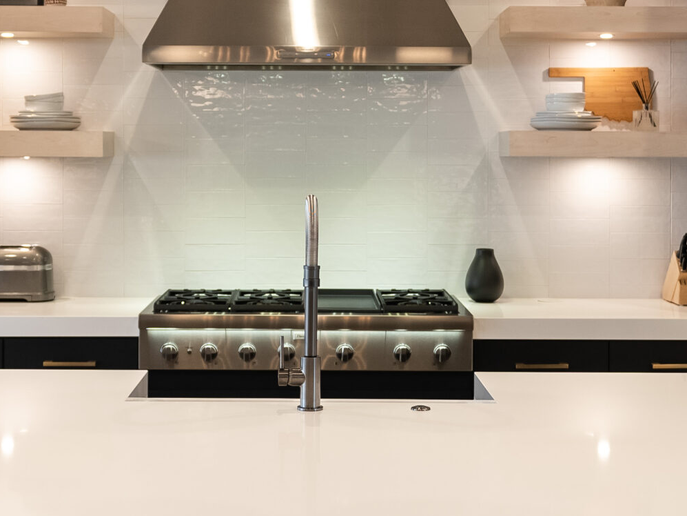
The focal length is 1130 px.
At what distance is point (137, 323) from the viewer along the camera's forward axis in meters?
3.85

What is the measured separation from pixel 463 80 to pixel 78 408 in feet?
8.30

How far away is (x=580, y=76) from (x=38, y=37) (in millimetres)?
2111

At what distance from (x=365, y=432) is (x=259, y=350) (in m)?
1.60

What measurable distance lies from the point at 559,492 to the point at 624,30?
2.65m

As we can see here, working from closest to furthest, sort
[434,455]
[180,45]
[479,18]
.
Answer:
1. [434,455]
2. [180,45]
3. [479,18]

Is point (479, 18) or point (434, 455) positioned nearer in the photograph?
point (434, 455)

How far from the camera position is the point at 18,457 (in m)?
1.95

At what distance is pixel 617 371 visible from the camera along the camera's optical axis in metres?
3.84

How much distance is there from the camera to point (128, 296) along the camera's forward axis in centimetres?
445

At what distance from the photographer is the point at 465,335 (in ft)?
12.4

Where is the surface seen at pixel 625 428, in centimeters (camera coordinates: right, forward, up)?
(54, 223, -32)

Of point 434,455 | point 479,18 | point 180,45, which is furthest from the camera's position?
point 479,18

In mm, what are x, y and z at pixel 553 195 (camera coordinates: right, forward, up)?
(826, 4474, 250)

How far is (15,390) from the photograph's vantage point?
2.52m

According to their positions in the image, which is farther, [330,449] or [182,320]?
[182,320]

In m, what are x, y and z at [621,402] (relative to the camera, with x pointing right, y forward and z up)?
(0.59, 2.47, -0.30)

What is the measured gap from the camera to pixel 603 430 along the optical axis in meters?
2.21

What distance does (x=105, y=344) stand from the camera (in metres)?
3.87

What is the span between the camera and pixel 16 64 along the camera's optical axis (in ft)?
14.3

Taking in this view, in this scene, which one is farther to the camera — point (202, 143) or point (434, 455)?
point (202, 143)

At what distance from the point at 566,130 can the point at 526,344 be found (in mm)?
829

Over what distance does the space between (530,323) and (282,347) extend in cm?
164
